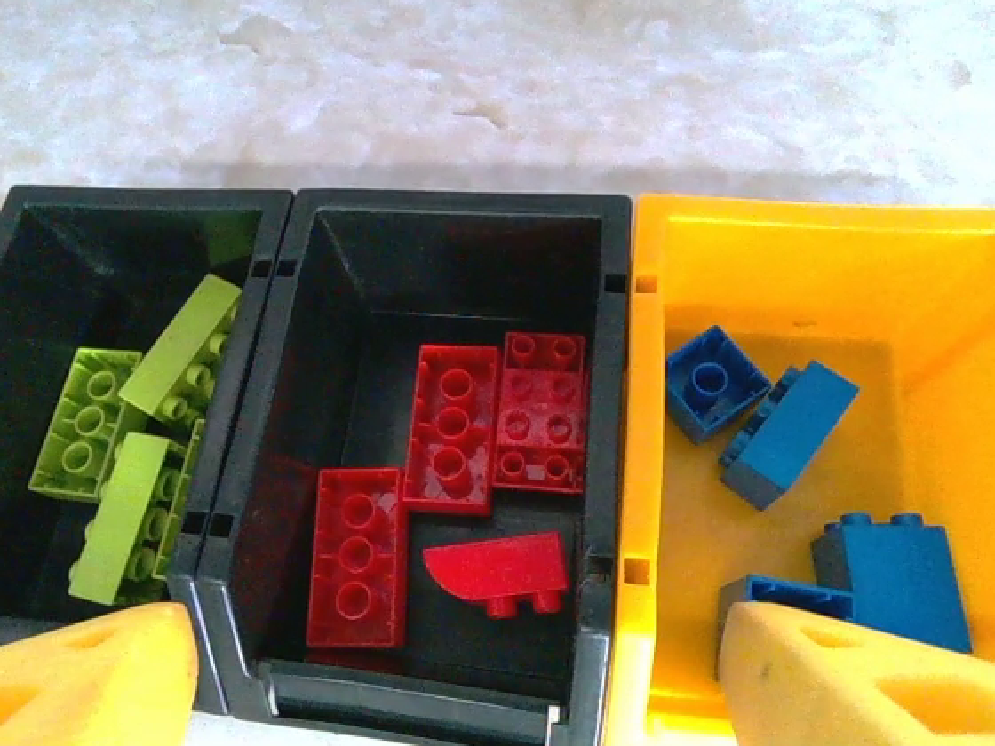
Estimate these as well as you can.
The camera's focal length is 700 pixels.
Q: Of the blue lego near (807, 402) and the black bin near (386, 274), which sits deeper in the scene?
A: The black bin.
Q: What would you say the width of the black bin near (386, 274) is in cm? No need to be exact.
A: About 12 cm.
Q: Which is bigger in real life, the black bin near (386, 274) or the blue lego near (807, 402)?
A: The black bin.
